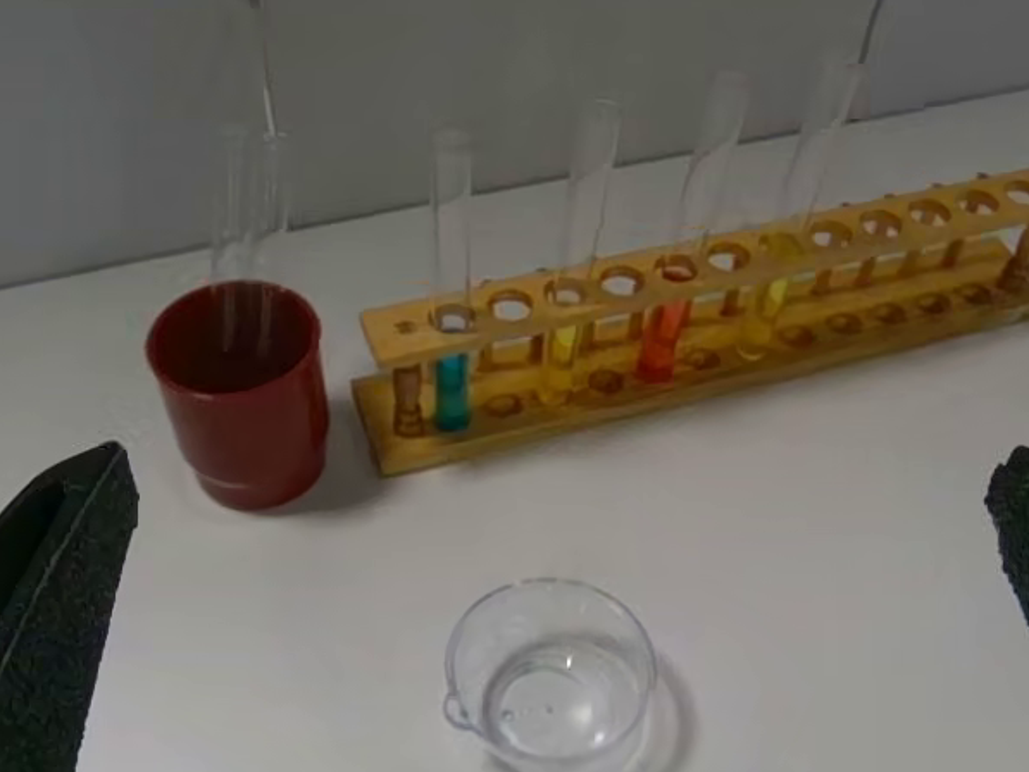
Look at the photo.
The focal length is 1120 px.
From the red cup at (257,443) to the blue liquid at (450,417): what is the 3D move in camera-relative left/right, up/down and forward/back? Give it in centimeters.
right: 8.9, up: 1.6, forward: 5.3
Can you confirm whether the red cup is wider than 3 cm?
Yes.
